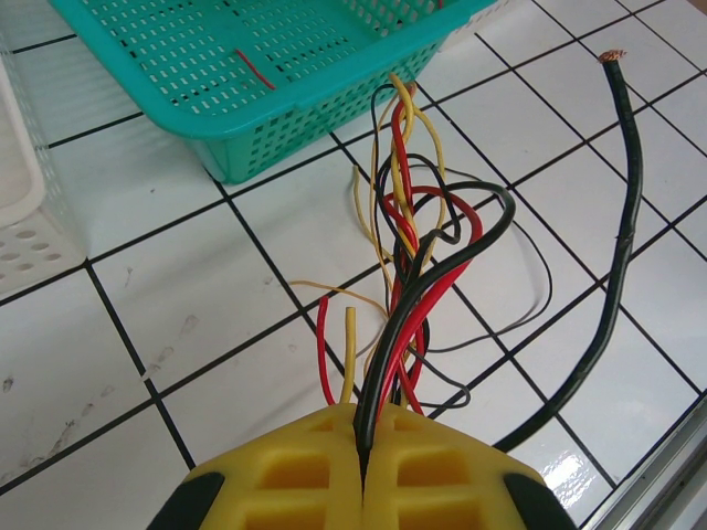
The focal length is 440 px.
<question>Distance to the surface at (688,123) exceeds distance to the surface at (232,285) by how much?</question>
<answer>13.4 centimetres</answer>
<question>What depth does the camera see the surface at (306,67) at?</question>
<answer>37.1 centimetres</answer>
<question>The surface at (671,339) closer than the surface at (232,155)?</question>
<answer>No</answer>
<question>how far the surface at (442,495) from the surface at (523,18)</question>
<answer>51.6 centimetres</answer>
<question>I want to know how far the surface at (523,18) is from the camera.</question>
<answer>45.2 centimetres</answer>
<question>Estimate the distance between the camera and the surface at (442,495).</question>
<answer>6.0 centimetres</answer>
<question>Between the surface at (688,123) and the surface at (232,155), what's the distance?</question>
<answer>43.5 centimetres</answer>
